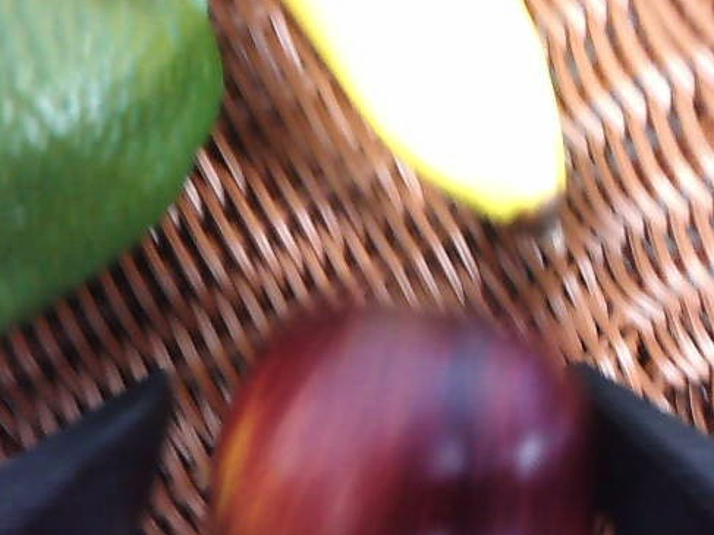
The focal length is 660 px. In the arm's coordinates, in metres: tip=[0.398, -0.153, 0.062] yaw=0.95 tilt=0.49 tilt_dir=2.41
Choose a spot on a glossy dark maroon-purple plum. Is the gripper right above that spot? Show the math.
Glossy dark maroon-purple plum: pixel (399, 452)
Spot straight below the gripper: (379, 385)
Offset right in the picture: about 0.000 m
Offset up in the picture: about -0.006 m
Picture right, in the arm's axes = (cos(yaw), sin(yaw)) = (cos(0.95), sin(0.95)) = (0.582, 0.813)
Picture up, in the arm's axes = (-sin(yaw), cos(yaw)) = (-0.813, 0.582)
Move = offset right * picture right + offset up * picture up = 0.000 * (0.582, 0.813) + (-0.006) * (-0.813, 0.582) = (0.005, -0.003) m
New position = tip + move = (0.398, -0.153) + (0.005, -0.003) = (0.403, -0.156) m
Length of the move = sqrt(0.005^2 + (-0.003)^2) = 0.006 m
Lined up (within 0.02 m)? 0.006 < 0.02, so yes
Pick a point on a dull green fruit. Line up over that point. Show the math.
Dull green fruit: pixel (32, 137)
Spot straight below the gripper: (379, 385)
Offset right in the picture: about -0.052 m
Offset up in the picture: about 0.038 m
Picture right, in the arm's axes = (cos(yaw), sin(yaw)) = (cos(0.95), sin(0.95)) = (0.582, 0.813)
Picture up, in the arm's axes = (-sin(yaw), cos(yaw)) = (-0.813, 0.582)
Move = offset right * picture right + offset up * picture up = -0.052 * (0.582, 0.813) + 0.038 * (-0.813, 0.582) = (-0.061, -0.020) m
New position = tip + move = (0.398, -0.153) + (-0.061, -0.020) = (0.337, -0.173) m
Length of the move = sqrt((-0.061)^2 + (-0.020)^2) = 0.064 m
Lined up already (within 0.02 m)? 0.064 >= 0.02, so no
